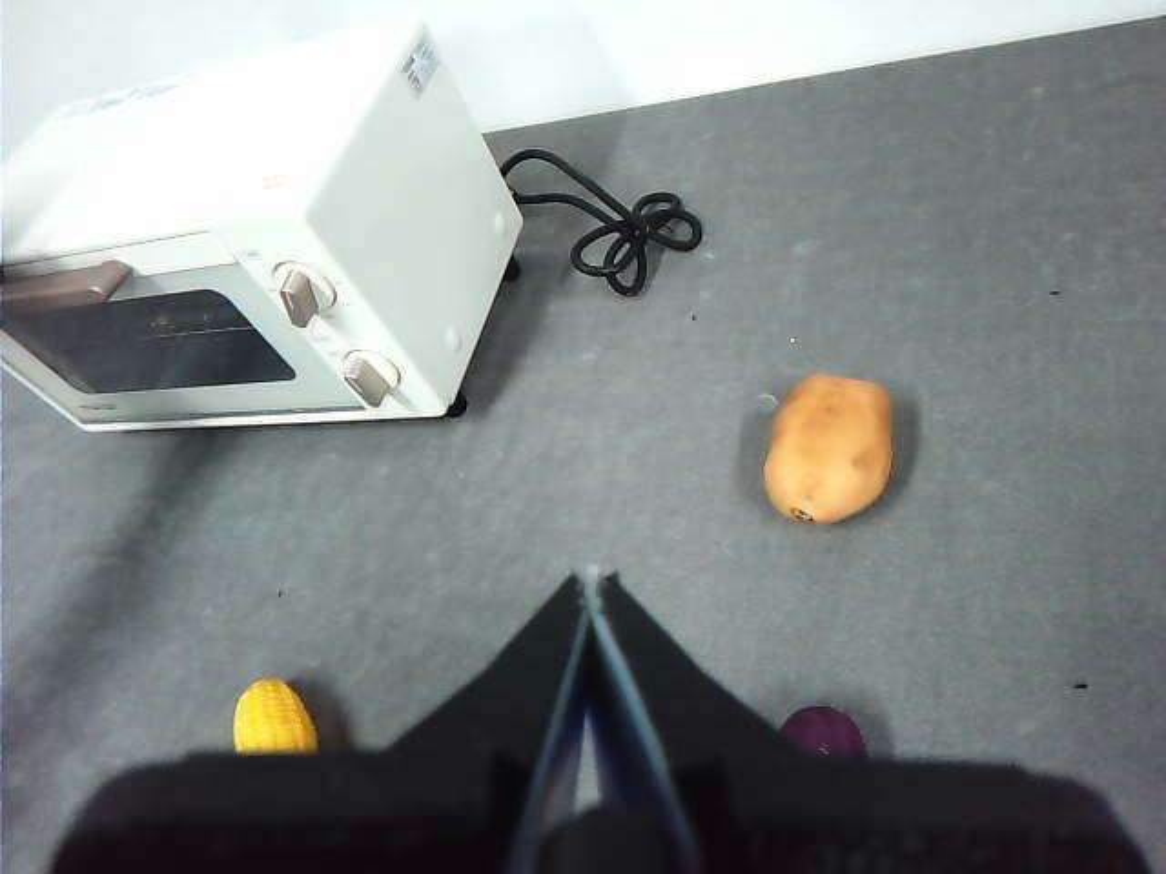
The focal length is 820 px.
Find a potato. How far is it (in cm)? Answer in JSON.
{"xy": [828, 463], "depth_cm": 41.9}
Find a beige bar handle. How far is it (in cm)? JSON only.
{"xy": [82, 286], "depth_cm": 49.2}
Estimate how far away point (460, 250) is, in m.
0.588
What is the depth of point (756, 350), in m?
0.553
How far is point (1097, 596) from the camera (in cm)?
38.9
